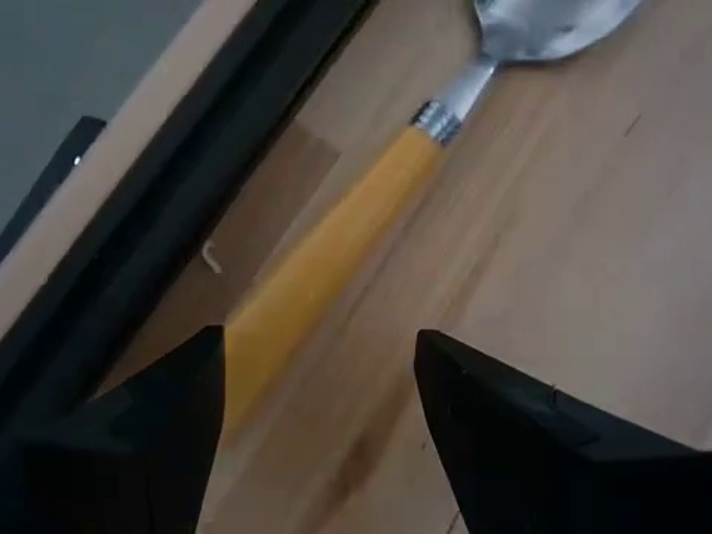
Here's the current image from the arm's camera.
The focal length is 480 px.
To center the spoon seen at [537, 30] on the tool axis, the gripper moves 47 mm right and 70 mm up.
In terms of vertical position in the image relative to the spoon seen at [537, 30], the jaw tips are further down.
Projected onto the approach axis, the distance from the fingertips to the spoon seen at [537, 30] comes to 25 mm.
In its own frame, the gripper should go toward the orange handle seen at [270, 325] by 14 mm left and 10 mm up.
